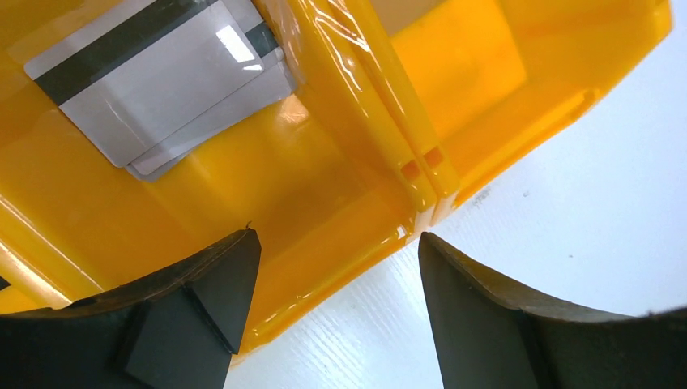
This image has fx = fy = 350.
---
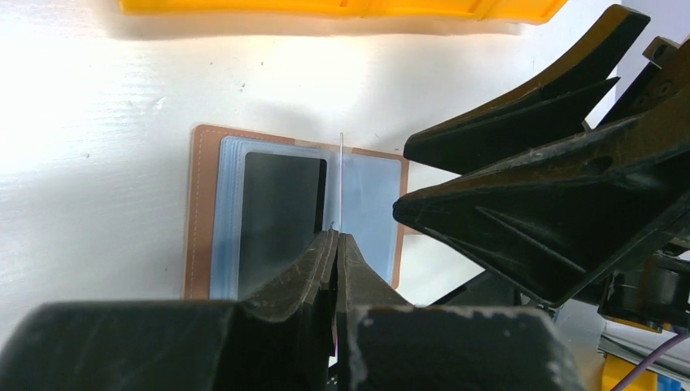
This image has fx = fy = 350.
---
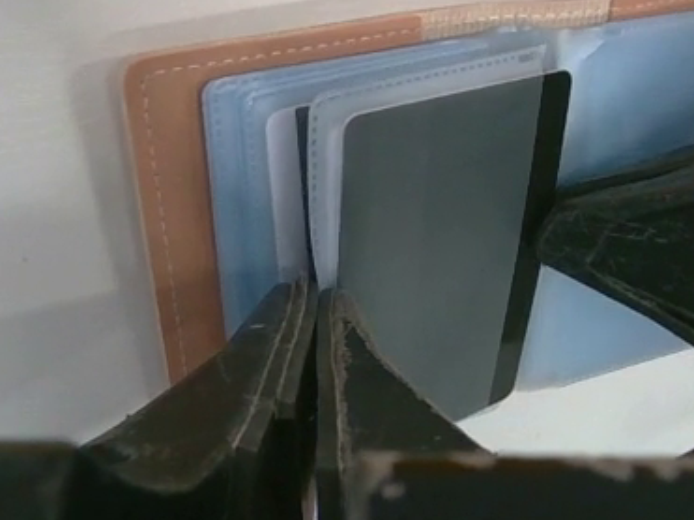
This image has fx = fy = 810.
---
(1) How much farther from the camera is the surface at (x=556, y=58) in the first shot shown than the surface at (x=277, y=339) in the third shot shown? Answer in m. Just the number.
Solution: 0.09
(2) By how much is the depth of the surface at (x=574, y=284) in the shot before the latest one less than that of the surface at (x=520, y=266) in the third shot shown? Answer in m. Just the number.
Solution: 0.04
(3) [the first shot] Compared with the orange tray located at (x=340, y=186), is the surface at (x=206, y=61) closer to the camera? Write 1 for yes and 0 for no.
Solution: 1
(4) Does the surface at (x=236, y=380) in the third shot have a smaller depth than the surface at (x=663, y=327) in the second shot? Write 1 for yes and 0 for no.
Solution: 1
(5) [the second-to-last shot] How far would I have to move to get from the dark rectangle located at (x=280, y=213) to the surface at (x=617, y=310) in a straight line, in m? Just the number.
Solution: 0.38
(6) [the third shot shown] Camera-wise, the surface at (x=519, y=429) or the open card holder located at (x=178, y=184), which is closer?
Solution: open card holder located at (x=178, y=184)
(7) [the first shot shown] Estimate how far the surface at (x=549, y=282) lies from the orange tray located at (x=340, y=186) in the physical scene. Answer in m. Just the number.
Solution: 0.19
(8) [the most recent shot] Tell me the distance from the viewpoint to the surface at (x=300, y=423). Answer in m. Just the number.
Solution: 0.10
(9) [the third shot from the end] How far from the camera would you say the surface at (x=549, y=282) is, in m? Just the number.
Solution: 0.27
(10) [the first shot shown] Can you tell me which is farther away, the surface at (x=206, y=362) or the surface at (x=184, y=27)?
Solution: surface at (x=184, y=27)
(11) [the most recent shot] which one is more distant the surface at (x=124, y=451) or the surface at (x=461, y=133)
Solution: surface at (x=461, y=133)
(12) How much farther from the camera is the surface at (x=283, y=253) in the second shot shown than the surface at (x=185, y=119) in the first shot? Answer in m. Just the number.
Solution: 0.03
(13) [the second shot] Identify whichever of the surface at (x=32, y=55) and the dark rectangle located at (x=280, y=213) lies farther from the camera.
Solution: dark rectangle located at (x=280, y=213)
